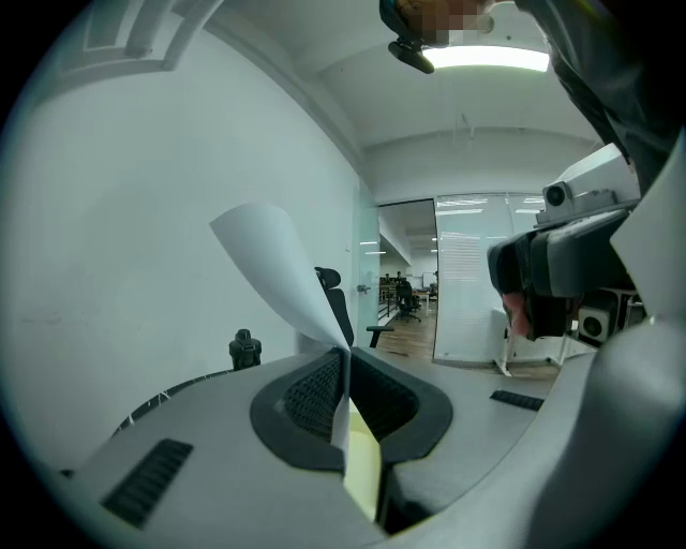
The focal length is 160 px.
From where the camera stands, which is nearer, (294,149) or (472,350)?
(294,149)

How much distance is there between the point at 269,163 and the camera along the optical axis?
79.9 centimetres

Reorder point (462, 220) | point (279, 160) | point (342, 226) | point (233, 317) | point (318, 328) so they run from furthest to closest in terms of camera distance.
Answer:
point (462, 220), point (342, 226), point (279, 160), point (233, 317), point (318, 328)

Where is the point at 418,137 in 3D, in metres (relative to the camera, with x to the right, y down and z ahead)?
(1.060, -1.928, 1.782)

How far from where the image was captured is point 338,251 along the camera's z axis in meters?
1.485

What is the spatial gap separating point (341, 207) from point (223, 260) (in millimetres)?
1193

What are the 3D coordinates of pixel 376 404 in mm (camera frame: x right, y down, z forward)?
(18, 73, 74)

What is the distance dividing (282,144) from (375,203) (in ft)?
5.436

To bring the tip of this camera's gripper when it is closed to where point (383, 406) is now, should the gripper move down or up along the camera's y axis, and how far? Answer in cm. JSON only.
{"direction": "down", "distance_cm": 1.8}

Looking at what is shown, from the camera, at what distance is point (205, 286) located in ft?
1.836

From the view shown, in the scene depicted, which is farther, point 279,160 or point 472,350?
point 472,350

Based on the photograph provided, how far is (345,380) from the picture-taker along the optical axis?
0.318ft

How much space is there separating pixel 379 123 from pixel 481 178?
59.06 inches

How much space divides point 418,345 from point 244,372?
2883mm

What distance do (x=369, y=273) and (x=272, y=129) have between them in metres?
1.804

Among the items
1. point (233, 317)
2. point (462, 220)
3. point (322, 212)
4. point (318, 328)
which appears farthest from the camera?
point (462, 220)

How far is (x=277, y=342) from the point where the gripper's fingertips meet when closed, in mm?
956

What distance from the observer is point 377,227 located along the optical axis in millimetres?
2356

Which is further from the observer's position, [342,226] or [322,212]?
[342,226]

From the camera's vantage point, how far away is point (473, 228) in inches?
69.11

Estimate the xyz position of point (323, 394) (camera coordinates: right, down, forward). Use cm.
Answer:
(-1.2, 6.9, 7.9)

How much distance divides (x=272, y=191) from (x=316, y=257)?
560mm

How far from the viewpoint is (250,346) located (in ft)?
1.189

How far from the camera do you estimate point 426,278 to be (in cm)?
392.0

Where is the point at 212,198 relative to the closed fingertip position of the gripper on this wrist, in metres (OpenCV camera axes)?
(-0.588, -0.382, 0.453)

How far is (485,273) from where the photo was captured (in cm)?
170.5

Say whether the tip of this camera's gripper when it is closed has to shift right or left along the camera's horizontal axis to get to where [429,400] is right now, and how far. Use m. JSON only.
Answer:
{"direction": "right", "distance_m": 0.026}
